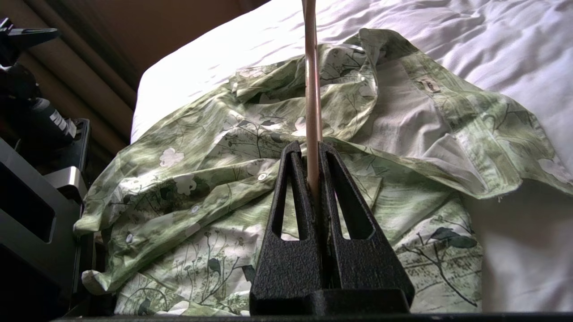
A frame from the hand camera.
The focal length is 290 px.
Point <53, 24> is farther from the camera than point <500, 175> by 90.8 cm.
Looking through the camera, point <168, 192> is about 42.4 cm away.
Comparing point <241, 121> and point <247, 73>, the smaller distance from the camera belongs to point <241, 121>.
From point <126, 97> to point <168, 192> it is 129.7 cm.
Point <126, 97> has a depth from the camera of 147.7 cm.
